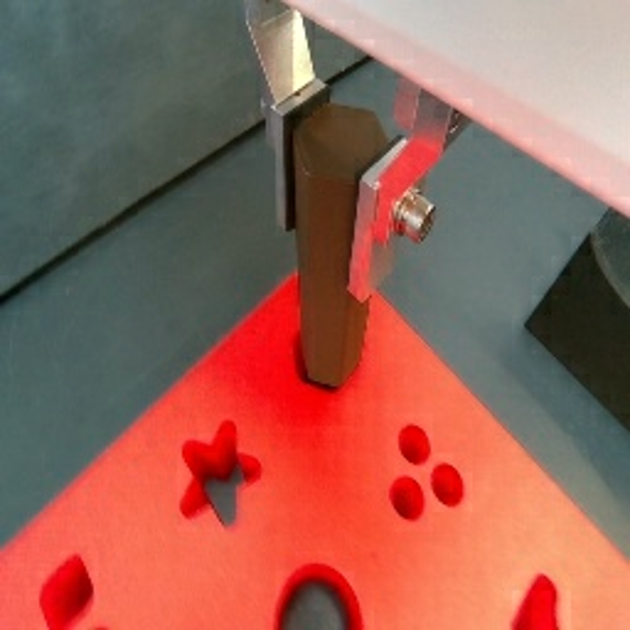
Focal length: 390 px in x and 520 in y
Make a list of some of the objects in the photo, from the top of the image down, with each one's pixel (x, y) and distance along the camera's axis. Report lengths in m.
- black block: [582, 321]; 0.237 m
- red board with holes: [249, 483]; 0.177 m

